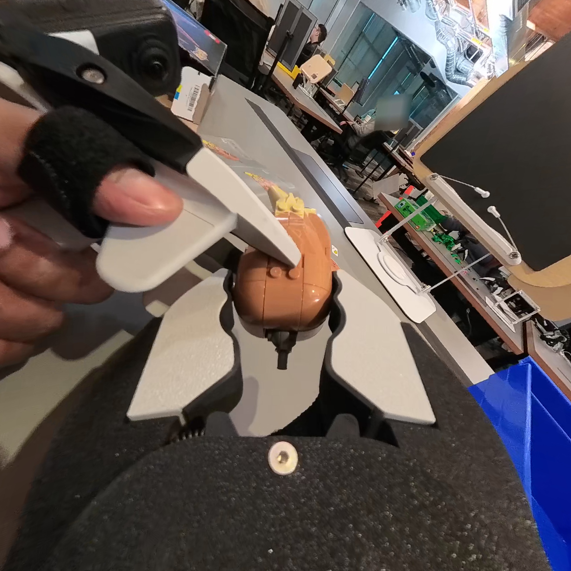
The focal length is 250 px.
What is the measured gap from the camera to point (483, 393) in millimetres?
295

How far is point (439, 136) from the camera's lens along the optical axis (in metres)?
0.477

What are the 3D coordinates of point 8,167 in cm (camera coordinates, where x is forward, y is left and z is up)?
(7.4, 8.4, 3.6)

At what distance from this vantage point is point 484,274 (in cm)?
188.6

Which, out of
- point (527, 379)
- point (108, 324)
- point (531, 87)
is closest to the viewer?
point (108, 324)

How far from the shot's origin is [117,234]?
0.276 feet

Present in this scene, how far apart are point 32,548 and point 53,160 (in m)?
0.088

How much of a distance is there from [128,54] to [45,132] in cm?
10.4

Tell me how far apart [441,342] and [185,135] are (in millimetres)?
505

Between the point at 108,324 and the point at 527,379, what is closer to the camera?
the point at 108,324

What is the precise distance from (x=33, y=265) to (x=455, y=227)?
2392mm

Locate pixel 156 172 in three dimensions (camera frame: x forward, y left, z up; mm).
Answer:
(89, 47, 41)

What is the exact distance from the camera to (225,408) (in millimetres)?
75

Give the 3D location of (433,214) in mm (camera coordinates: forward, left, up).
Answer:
(1808, -1081, 516)

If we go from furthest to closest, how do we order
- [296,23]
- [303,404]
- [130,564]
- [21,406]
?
[296,23] > [303,404] > [21,406] > [130,564]

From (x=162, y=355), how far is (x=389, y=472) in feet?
0.217

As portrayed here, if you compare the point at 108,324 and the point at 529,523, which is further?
the point at 108,324

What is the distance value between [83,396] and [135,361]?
0.094 metres

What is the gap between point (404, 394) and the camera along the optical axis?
0.220ft

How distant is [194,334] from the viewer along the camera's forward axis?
0.084m

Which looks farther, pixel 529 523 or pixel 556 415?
pixel 556 415

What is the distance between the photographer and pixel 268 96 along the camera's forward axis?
401.5cm

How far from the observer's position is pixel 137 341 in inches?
3.18
